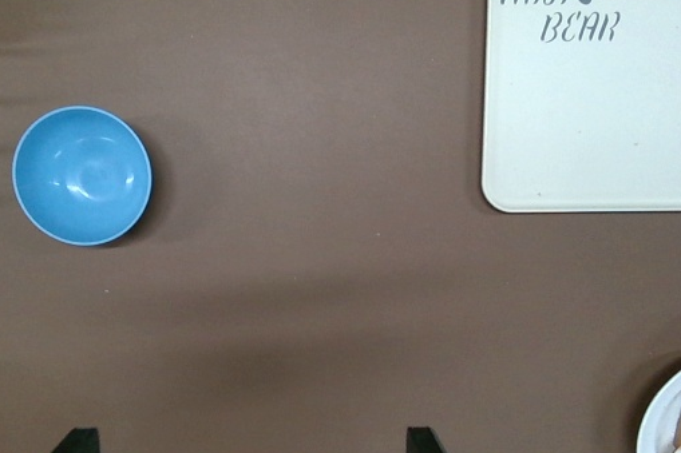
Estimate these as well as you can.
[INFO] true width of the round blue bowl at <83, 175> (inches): 5.3
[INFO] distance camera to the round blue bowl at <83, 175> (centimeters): 53.6
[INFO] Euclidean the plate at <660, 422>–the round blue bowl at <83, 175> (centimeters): 68.7
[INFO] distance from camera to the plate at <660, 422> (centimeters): 57.7
